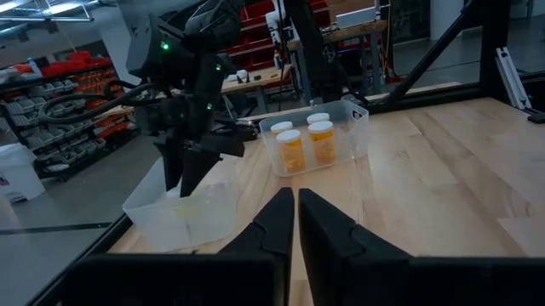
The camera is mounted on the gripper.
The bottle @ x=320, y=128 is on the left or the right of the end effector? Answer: Right, I think.
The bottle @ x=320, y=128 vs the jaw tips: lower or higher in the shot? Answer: The bottle @ x=320, y=128 is higher in the shot.
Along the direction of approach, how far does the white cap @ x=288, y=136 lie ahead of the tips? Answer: About 39.4 cm along the axis.
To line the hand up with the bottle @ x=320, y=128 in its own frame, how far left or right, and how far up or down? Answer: The gripper should go 7.3 cm right and 7.2 cm down.
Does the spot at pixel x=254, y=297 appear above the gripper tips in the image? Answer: No.
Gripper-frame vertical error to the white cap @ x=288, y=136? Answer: Move 8.6 cm down.
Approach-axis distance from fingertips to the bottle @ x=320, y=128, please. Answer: Still 39.7 cm.
